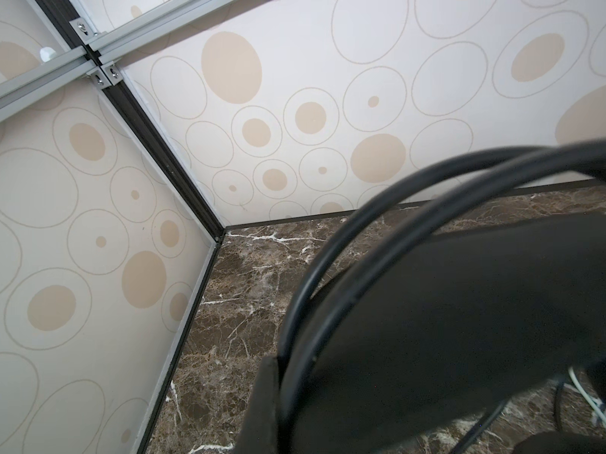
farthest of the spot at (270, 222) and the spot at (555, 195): The spot at (270, 222)
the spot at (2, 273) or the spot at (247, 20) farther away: The spot at (247, 20)
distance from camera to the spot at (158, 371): 49 cm
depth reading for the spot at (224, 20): 38 cm
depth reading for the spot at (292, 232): 59 cm
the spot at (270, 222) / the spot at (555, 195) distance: 55 cm
